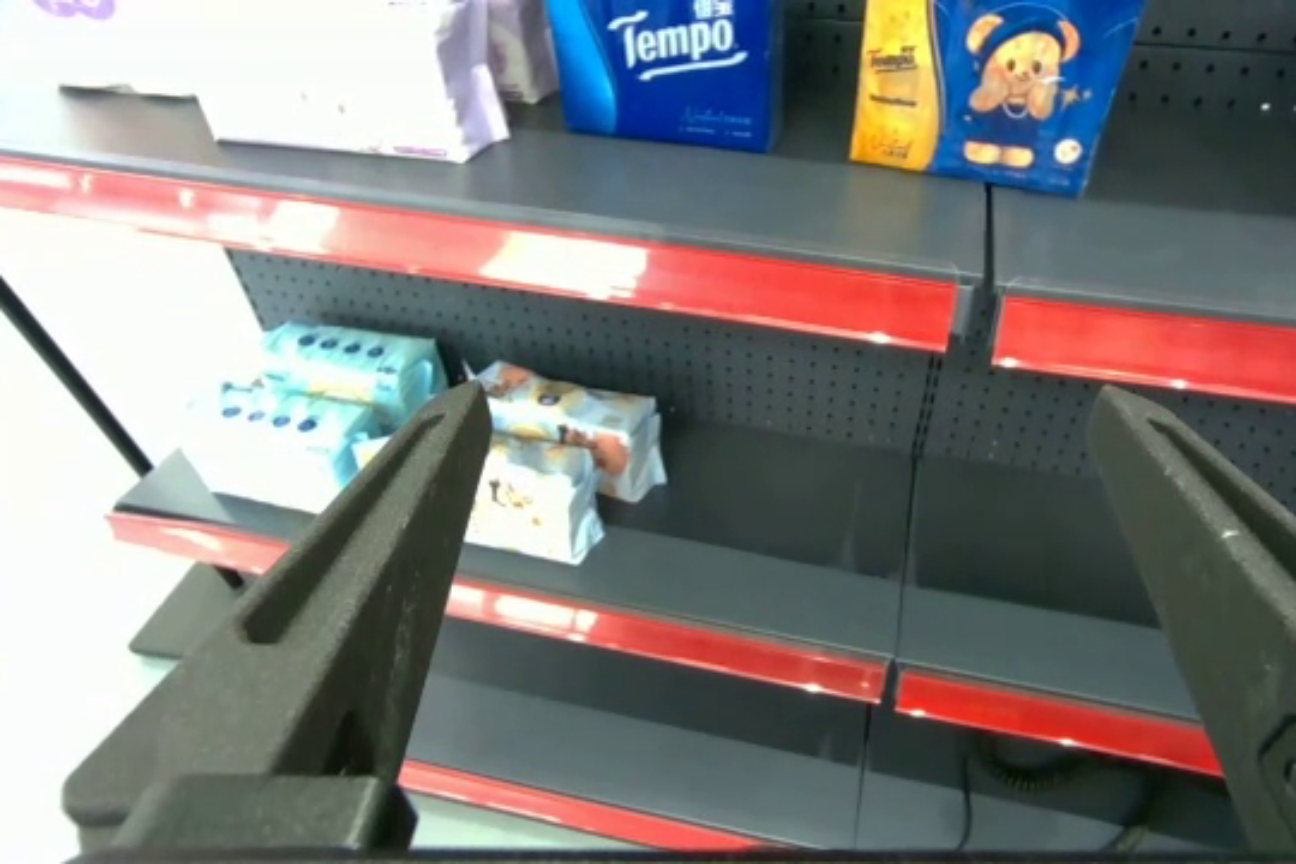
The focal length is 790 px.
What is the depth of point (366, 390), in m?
0.809
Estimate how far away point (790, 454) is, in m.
0.883
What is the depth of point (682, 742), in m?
0.985
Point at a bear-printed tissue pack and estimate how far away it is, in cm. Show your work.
Location: (990, 73)
Edges: (862, 71), (1110, 98)
Apparent size = √((1110 − 862)² + (98 − 71)²) = 249 px
Actual size ≈ 15.0 cm
Distance from the camera = focal length × actual size / apparent size = 790 × 15.0 / 249 = 47.6 cm
